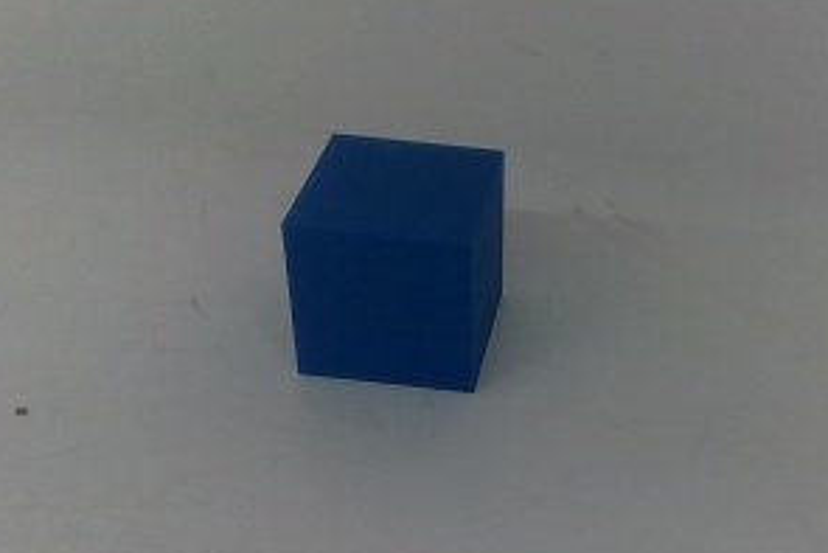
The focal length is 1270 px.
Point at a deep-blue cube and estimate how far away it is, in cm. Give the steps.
Location: (391, 225)
Opposite edges: (380, 379), (404, 142)
Apparent size = √((404 - 380)² + (379 - 142)²) = 238 px
Physical size ≈ 7.0 cm
Depth = focal length · physical size / apparent size = 1270 · 7.0 / 238 = 37.4 cm
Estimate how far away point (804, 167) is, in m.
0.489
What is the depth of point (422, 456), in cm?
34.6
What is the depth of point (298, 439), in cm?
34.9
